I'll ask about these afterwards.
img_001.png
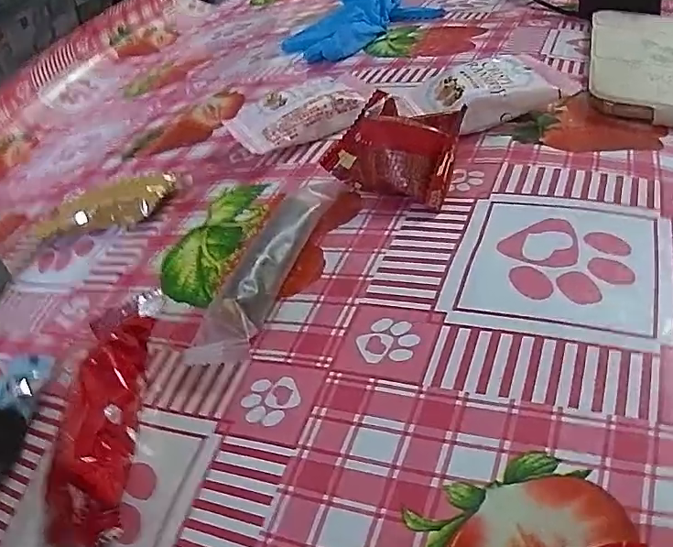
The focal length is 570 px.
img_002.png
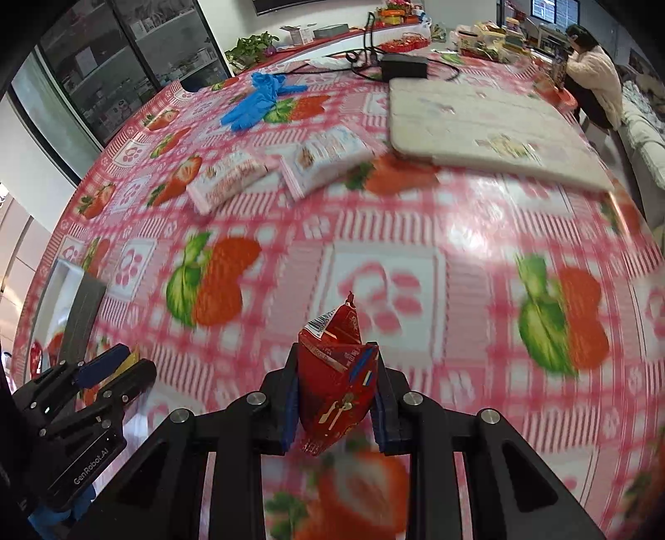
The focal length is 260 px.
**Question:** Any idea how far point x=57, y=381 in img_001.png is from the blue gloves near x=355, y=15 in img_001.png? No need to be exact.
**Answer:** 0.35 m

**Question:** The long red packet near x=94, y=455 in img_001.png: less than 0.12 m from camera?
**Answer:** no

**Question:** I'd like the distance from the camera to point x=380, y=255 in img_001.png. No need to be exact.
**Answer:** 0.21 m

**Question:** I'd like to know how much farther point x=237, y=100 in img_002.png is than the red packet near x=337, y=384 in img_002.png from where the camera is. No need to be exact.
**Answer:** 0.26 m

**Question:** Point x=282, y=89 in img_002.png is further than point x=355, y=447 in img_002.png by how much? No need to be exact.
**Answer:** 0.19 m

